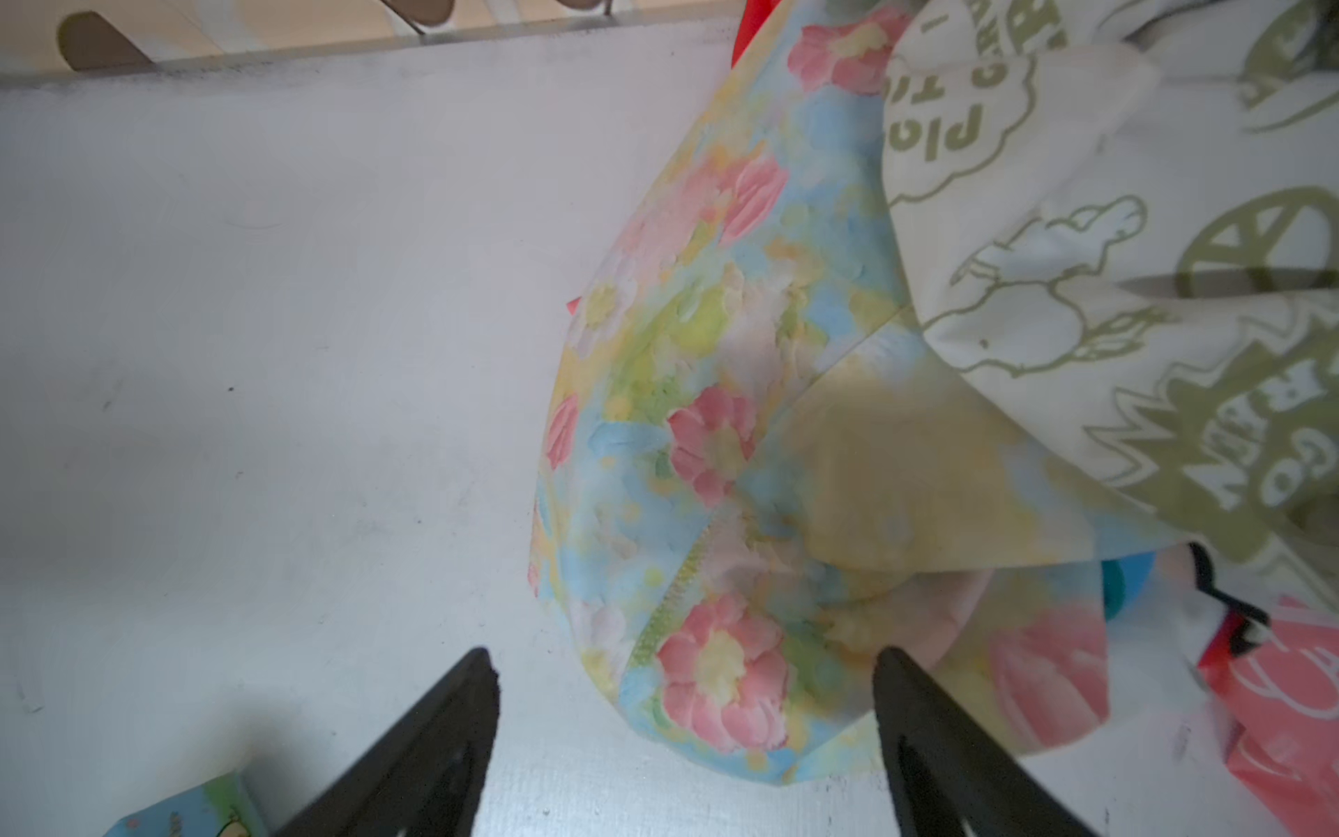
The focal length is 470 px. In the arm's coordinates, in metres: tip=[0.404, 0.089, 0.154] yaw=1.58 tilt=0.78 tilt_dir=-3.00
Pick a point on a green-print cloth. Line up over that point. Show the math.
Green-print cloth: pixel (1113, 184)
Going straight down, the gripper lands at: (699, 637)
Gap right in the image ~ 0.097 m
Gap up in the image ~ 0.091 m
Image right, in the arm's axes = (cos(yaw), sin(yaw)) = (cos(1.58), sin(1.58)) = (-0.009, 1.000)
Image up, in the arm's axes = (-sin(yaw), cos(yaw)) = (-1.000, -0.009)
Move = gap right * image right + gap up * image up = 0.097 * (-0.009, 1.000) + 0.091 * (-1.000, -0.009) = (-0.092, 0.096) m
Target = tip + move = (0.404, 0.089) + (-0.092, 0.096) = (0.312, 0.185) m
Length of the move = sqrt((-0.092)**2 + 0.096**2) = 0.133 m
Lined up before moving (within 0.02 m)? 0.133 >= 0.02, so no
